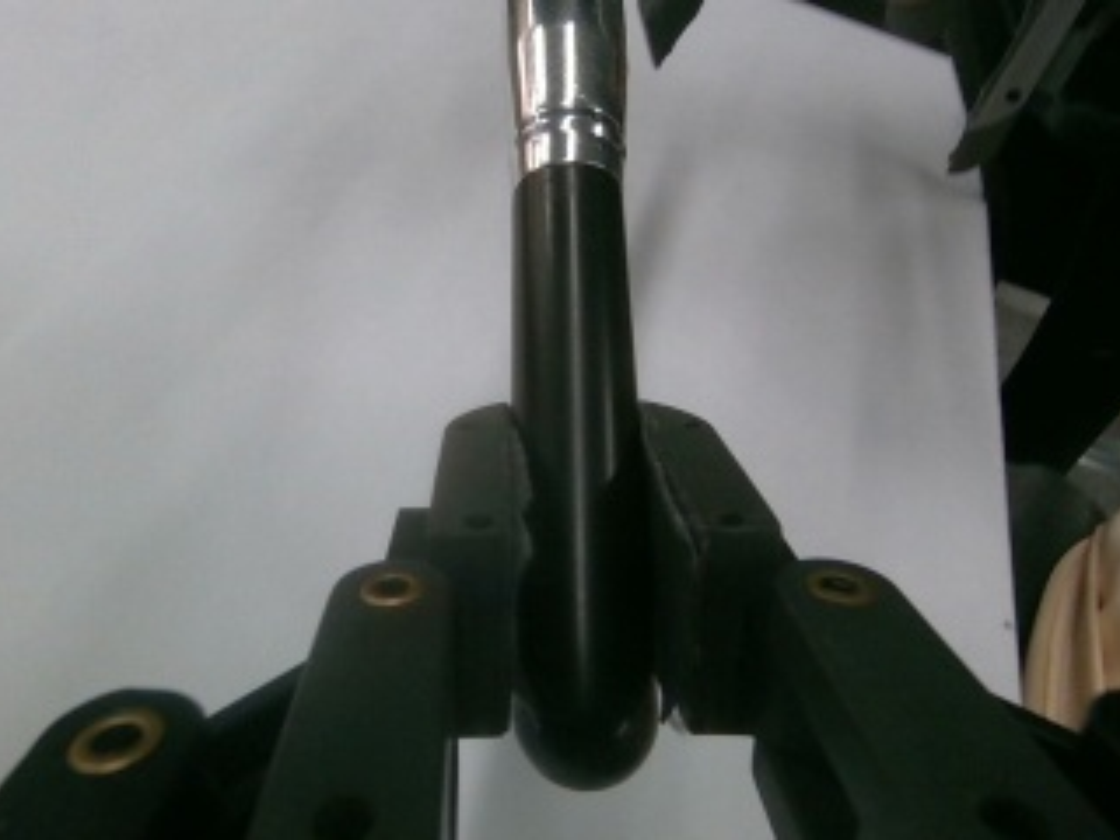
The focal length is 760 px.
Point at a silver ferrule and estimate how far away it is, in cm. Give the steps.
Position in the image: (568, 68)
Endpoints: (516, 89), (624, 89)
Apparent span = 624 − 516 = 108 px
Actual span ≈ 1.7 cm
Depth = focal length × actual span / apparent span = 760 × 1.7 / 108 = 12.0 cm
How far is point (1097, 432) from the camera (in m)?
0.485
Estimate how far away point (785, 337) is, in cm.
27.7
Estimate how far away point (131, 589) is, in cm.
17.3
